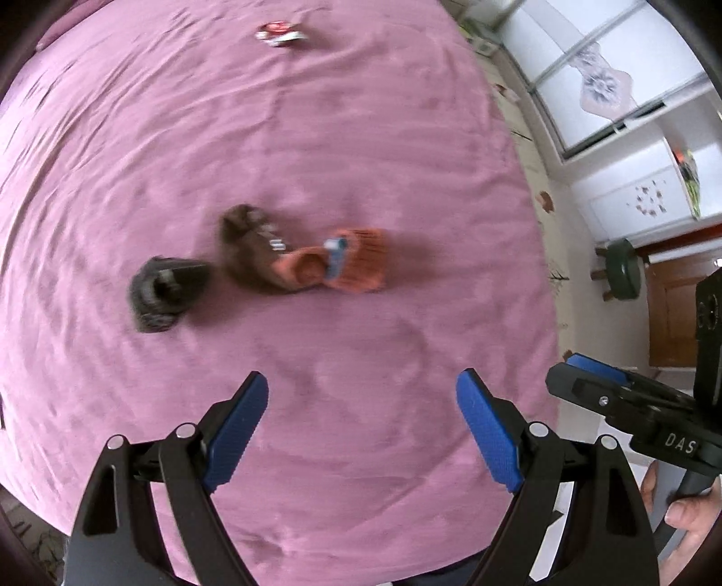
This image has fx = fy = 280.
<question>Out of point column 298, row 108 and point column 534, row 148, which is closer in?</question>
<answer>Point column 298, row 108</answer>
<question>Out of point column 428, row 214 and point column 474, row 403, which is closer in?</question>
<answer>Point column 474, row 403</answer>
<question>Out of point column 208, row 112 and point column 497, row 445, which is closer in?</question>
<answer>Point column 497, row 445</answer>
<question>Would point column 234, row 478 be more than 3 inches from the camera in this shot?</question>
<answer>Yes</answer>
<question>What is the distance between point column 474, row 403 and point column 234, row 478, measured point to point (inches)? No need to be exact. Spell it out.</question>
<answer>Nine inches</answer>
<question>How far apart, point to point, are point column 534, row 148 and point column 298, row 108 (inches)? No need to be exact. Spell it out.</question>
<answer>Fifty-seven inches</answer>
